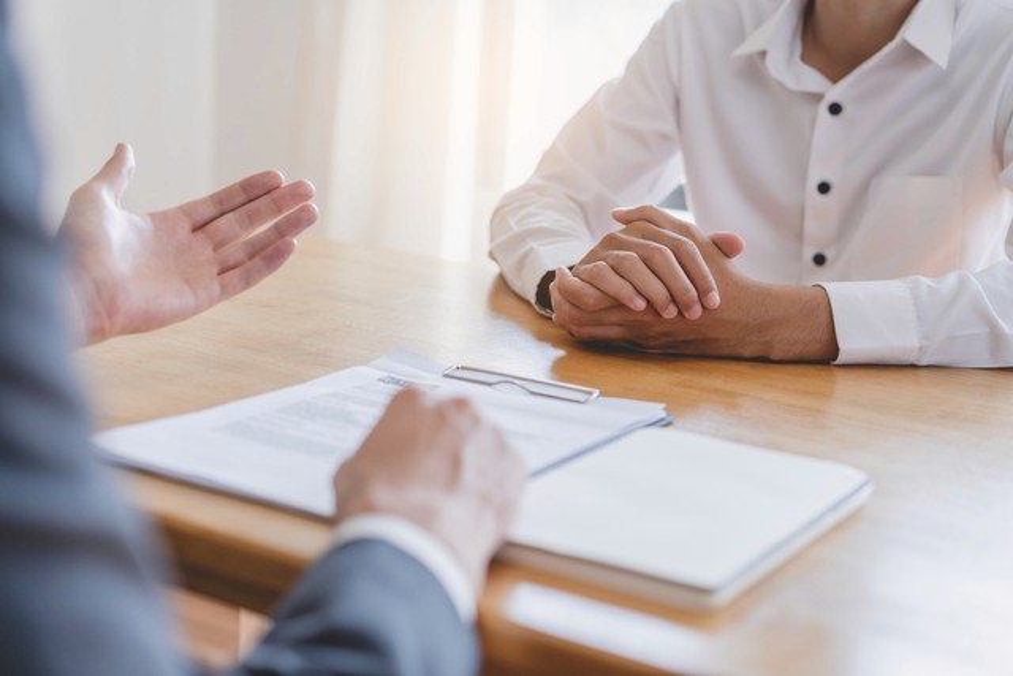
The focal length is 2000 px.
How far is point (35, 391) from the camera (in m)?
0.71
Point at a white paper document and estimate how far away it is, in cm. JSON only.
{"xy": [337, 426], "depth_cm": 114.9}
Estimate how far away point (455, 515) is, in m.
0.95
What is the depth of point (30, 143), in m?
0.72
